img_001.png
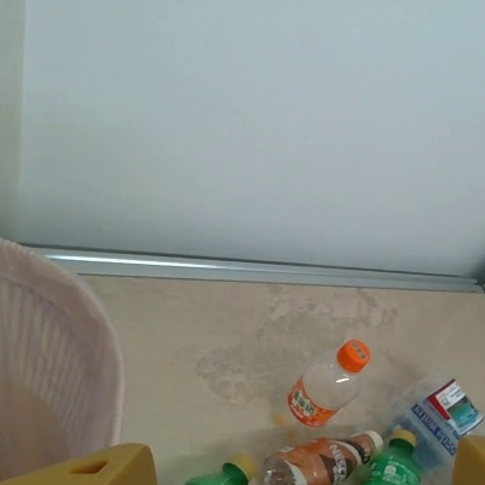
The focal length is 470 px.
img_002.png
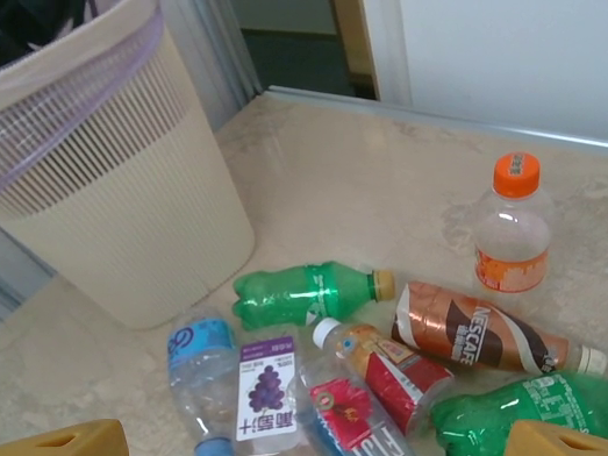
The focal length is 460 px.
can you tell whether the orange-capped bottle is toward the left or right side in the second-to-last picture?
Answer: Right
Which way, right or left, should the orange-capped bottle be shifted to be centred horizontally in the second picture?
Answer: Left
